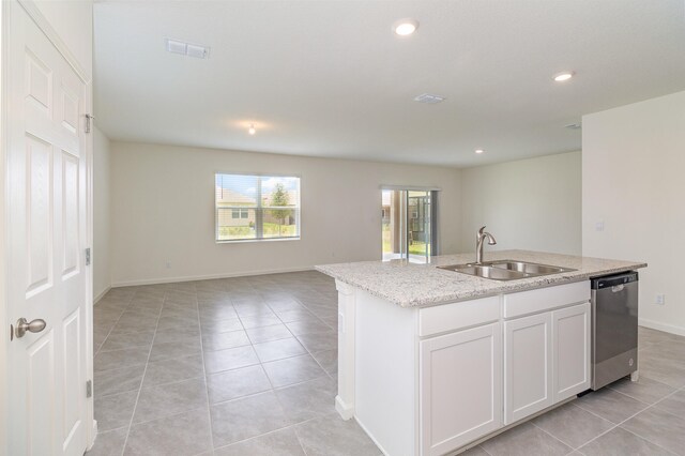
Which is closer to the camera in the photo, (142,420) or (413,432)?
(413,432)

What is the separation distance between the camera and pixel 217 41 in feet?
7.98

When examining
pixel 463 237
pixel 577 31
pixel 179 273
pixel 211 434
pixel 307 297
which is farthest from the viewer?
pixel 463 237

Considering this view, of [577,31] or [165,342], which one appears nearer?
[577,31]

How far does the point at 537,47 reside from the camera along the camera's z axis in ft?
8.25

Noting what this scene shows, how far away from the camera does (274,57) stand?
2674mm

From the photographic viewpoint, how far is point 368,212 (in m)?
8.02

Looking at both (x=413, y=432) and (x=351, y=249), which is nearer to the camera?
(x=413, y=432)

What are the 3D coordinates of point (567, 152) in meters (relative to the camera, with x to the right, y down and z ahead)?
(4.66, -1.56, 6.79)

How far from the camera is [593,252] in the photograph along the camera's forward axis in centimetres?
414

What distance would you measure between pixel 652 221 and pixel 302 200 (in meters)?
5.65

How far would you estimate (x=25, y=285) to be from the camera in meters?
1.19

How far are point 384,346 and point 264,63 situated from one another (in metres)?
2.44

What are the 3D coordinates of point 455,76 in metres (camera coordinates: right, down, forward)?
(1.05, -1.41, 3.06)

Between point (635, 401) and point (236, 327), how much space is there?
358 centimetres

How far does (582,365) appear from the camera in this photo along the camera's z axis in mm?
2186

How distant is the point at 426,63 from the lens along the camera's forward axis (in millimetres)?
2791

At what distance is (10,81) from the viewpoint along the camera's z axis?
108cm

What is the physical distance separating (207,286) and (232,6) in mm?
4832

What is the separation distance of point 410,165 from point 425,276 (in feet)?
22.6

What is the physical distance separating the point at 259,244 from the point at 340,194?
7.20 feet

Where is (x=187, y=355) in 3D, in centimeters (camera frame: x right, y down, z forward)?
(-143, 118, 303)

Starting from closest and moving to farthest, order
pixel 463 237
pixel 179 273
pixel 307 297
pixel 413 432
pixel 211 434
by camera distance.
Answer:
1. pixel 413 432
2. pixel 211 434
3. pixel 307 297
4. pixel 179 273
5. pixel 463 237
